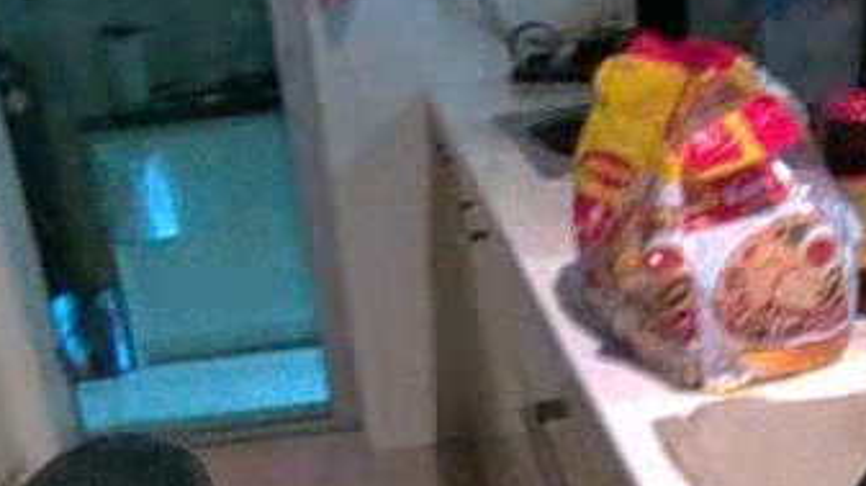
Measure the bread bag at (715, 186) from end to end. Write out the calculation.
True size ~ 16.5 cm
Edges: (715, 39), (715, 392)
Apparent size = 392 - 39 = 353 px
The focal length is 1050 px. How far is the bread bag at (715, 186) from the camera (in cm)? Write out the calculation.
Depth = focal length * true size / apparent size = 1050 * 16.5 / 353 = 49.1 cm
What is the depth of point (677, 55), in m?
0.50
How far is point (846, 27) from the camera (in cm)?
56.8
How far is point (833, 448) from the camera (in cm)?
43.1
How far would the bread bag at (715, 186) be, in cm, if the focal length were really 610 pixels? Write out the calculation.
Depth = focal length * true size / apparent size = 610 * 16.5 / 353 = 28.5 cm
